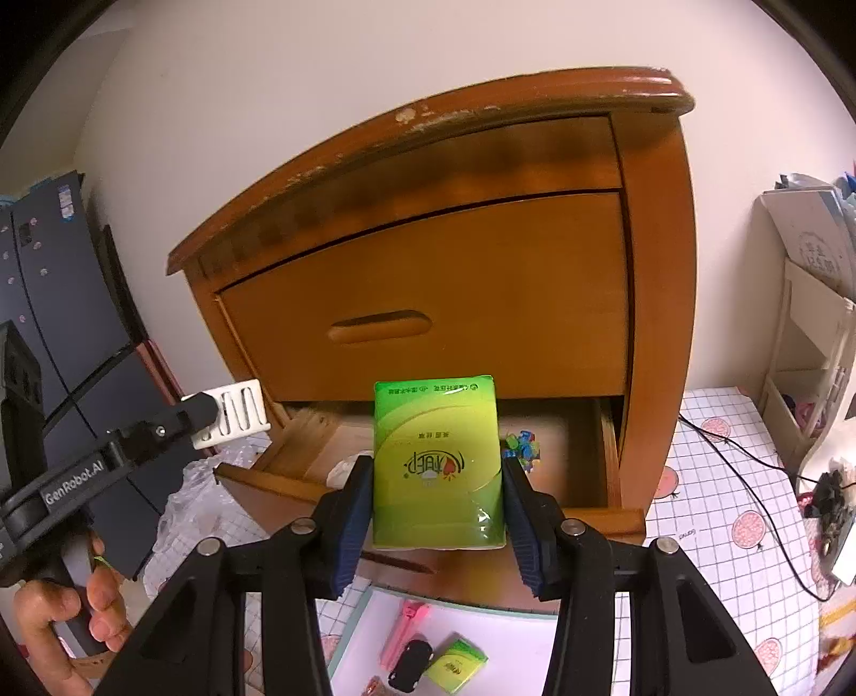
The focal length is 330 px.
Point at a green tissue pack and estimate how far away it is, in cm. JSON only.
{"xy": [437, 460], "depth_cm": 10.8}
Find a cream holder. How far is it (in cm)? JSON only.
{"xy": [232, 412], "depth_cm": 16.6}
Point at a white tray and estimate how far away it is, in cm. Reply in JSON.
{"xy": [513, 631], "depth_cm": 30.2}
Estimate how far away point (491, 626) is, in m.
0.316
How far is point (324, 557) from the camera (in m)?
0.069
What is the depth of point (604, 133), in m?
0.126
